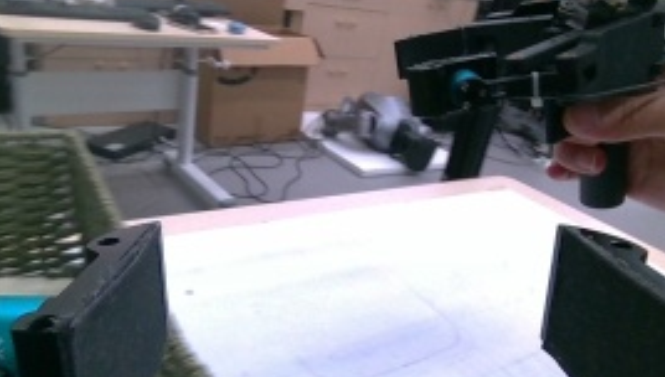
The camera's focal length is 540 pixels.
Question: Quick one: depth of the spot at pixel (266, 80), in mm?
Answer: It's 2543 millimeters away.

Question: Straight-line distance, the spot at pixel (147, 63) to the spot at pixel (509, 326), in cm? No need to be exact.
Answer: It's about 202 centimeters.

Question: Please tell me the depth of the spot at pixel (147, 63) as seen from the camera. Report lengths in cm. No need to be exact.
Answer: It's about 216 centimeters away.

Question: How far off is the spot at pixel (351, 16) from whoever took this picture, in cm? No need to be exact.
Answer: 301 centimeters from the camera.

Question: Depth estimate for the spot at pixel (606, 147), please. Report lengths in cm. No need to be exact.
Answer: Roughly 30 centimeters.

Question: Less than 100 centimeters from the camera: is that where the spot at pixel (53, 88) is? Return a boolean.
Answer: false

